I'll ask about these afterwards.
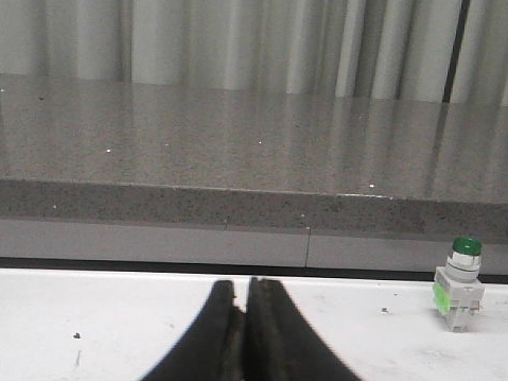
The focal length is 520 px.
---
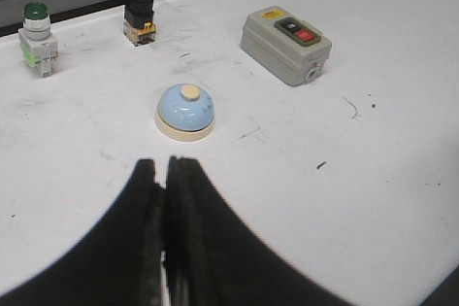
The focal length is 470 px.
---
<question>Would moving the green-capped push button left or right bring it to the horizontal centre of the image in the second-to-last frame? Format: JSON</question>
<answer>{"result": "left"}</answer>
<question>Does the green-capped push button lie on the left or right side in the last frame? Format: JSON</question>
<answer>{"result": "left"}</answer>
